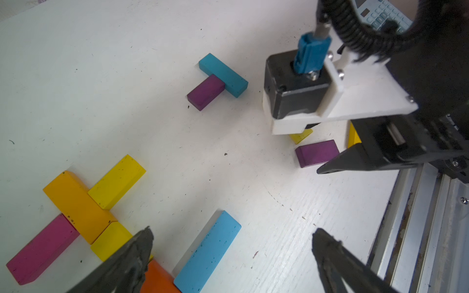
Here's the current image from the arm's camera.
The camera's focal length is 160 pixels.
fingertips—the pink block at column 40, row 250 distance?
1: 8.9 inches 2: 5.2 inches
1

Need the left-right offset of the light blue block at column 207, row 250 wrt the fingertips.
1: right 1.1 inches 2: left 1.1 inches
2

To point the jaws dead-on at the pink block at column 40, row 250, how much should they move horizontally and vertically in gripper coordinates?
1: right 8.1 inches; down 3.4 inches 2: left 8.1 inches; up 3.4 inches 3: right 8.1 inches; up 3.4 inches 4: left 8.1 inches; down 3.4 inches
4

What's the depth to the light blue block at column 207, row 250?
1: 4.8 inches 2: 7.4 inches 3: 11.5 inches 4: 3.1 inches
2

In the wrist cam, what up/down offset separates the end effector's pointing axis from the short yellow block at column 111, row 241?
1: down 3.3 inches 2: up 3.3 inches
1

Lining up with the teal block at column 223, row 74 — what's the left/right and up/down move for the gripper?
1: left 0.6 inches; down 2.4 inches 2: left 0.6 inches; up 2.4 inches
2

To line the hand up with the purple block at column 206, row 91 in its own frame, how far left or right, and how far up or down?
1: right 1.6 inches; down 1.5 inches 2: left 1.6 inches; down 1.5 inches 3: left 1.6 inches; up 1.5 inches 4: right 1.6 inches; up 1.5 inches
3

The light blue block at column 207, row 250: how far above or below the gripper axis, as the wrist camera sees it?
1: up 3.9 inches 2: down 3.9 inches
2

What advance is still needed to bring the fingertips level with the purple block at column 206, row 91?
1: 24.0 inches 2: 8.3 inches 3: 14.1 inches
2

